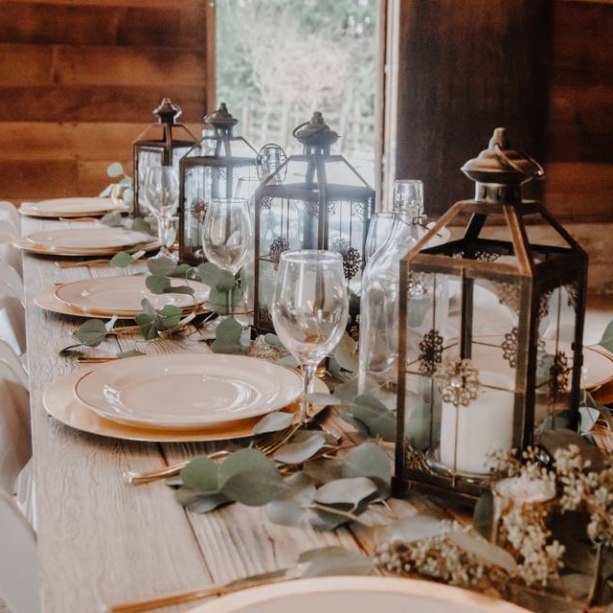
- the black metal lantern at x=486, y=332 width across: 0.18 meters.
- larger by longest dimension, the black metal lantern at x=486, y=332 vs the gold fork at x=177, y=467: The black metal lantern.
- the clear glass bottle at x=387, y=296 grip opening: 0.10 meters.
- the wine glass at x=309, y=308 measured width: 0.08 meters.
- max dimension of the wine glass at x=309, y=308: 0.18 meters.
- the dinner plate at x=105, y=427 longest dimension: 0.30 meters.
